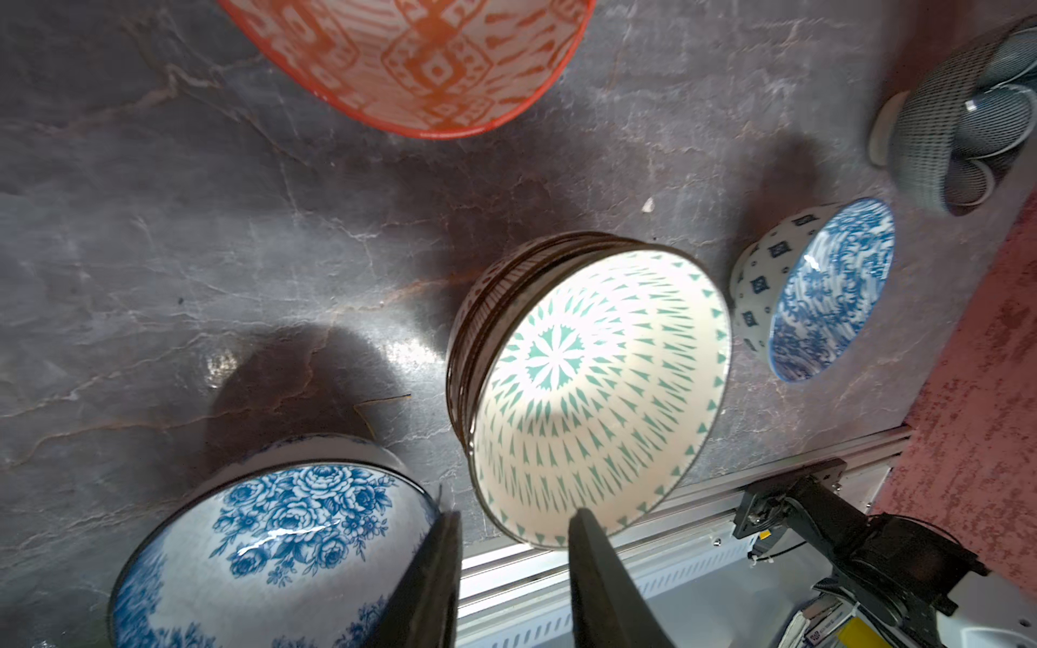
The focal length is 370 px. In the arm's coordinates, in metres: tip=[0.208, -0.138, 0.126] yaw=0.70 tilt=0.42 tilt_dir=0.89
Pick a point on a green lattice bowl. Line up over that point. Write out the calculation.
Green lattice bowl: pixel (595, 386)
Spot straight below the gripper: (481, 458)
Gap right in the picture ≈ 0.078 m
Gap up in the picture ≈ -0.020 m (measured in the arm's xy plane; from this camera angle, the point appears above the landing spot)
Picture right, in the arm's axes = (cos(yaw), sin(yaw)) = (cos(0.70), sin(0.70)) = (0.765, 0.644)
Picture up, in the arm's axes = (-sin(yaw), cos(yaw)) = (-0.644, 0.765)
Move = gap right × picture right + gap up × picture up = 0.078 × (0.765, 0.644) + (-0.020) × (-0.644, 0.765) = (0.073, 0.035) m
Goal = tip + move = (0.208, -0.138) + (0.073, 0.035) = (0.281, -0.103) m
Length of the move = √(0.073² + 0.035²) = 0.081 m
Lined up already (within 0.02 m)? 0.081 ≥ 0.02, so no
